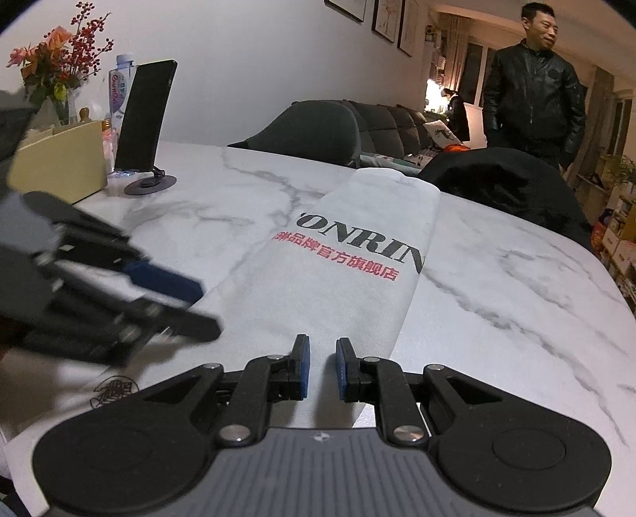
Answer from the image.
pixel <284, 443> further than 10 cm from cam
Nope.

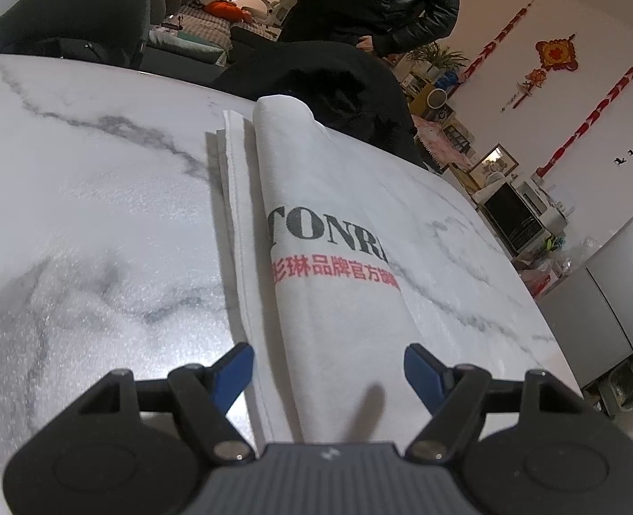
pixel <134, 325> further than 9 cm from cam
Yep.

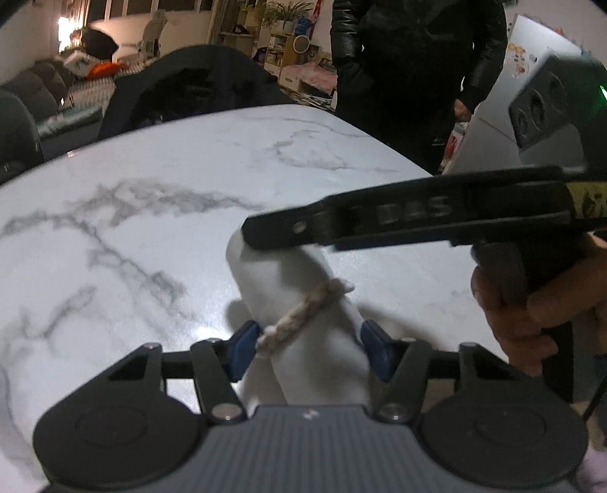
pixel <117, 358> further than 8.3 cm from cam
Yep.

